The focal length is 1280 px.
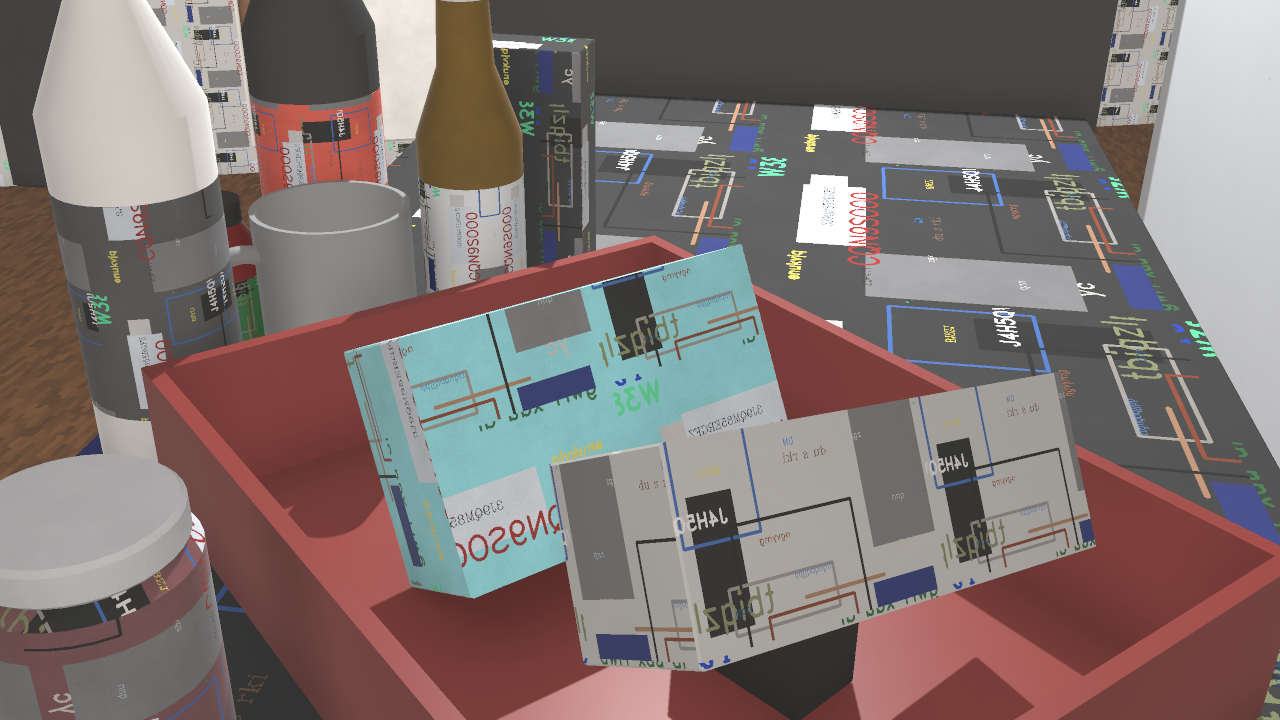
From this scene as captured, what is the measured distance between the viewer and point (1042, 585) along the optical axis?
56.8 centimetres

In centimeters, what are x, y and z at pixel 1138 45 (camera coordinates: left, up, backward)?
(-165.4, 104.3, -423.7)

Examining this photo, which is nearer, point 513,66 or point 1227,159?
point 513,66

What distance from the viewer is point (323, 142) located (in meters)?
0.738

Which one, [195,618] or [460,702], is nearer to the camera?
[195,618]

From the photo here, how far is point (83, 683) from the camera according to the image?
0.406 meters

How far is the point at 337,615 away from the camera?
0.444 metres

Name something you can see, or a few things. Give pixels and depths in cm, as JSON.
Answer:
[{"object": "box", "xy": [814, 522], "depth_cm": 40.8}]

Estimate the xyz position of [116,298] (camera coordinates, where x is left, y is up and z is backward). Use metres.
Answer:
(0.243, 0.029, -0.594)

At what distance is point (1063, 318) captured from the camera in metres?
0.837

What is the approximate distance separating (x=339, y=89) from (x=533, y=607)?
0.339 metres

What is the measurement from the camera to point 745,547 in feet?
1.279

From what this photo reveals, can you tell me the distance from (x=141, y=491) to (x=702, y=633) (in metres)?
0.198

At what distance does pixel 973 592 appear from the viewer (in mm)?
568

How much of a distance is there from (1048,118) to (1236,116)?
0.845 ft

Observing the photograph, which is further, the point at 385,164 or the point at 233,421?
the point at 385,164

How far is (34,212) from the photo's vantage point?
3.494 meters
